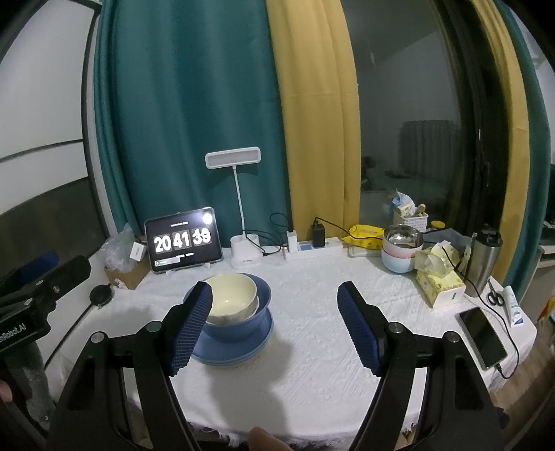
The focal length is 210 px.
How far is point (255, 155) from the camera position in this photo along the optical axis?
571 millimetres

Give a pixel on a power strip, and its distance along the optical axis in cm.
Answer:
(312, 248), 66.7 cm

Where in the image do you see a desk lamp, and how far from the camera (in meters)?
[242, 249], 0.670 meters

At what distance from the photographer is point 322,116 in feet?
1.699

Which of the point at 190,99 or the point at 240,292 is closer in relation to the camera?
the point at 240,292

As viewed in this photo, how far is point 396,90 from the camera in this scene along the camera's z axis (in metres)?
0.791

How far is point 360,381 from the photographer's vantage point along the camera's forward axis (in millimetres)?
265

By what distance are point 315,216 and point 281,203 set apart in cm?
12.3

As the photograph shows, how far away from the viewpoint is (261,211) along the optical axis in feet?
2.306

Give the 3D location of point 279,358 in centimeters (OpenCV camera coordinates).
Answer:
(0.9, 24.2, 34.0)

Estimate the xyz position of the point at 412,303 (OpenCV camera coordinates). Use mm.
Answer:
(317, 178, 397)

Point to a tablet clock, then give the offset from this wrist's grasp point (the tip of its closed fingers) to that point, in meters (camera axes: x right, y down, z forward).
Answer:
(183,242), offset (-0.299, 0.017, 0.521)

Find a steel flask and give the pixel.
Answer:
(482, 260)

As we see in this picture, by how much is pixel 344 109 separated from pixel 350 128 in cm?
5.8

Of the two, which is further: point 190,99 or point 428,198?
point 428,198

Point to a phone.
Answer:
(482, 336)

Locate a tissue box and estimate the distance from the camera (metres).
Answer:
(438, 284), 0.358 metres

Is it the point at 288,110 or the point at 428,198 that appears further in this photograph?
the point at 428,198

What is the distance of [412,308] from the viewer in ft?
1.252

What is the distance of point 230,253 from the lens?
2.420ft

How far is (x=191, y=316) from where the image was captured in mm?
84

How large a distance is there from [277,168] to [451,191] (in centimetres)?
122.0

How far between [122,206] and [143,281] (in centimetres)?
29.3
